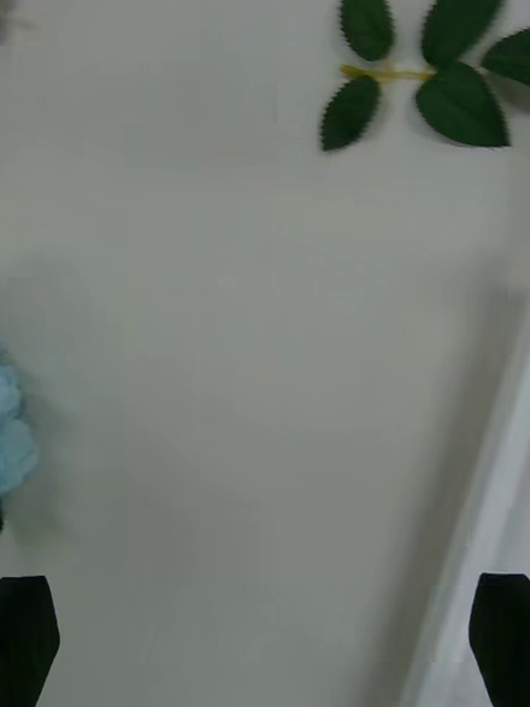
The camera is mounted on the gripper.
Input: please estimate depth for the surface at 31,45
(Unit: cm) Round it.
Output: About 35 cm.
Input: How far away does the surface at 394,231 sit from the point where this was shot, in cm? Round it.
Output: About 28 cm.
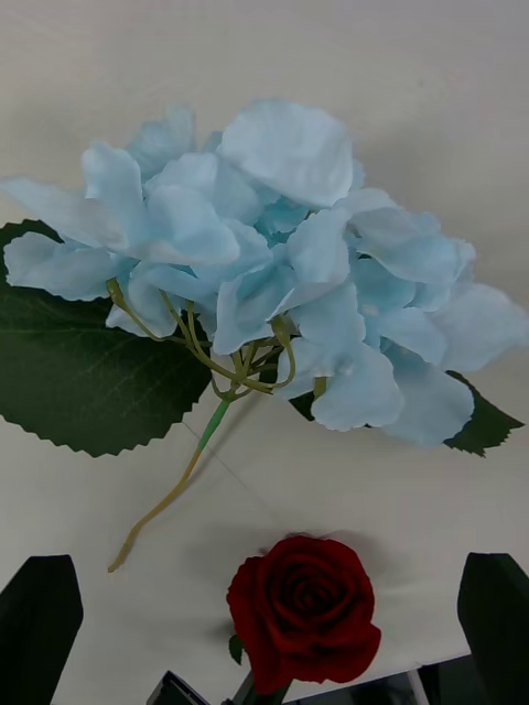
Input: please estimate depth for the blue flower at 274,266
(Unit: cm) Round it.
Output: About 12 cm.
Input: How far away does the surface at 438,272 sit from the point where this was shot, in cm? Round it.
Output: About 13 cm.
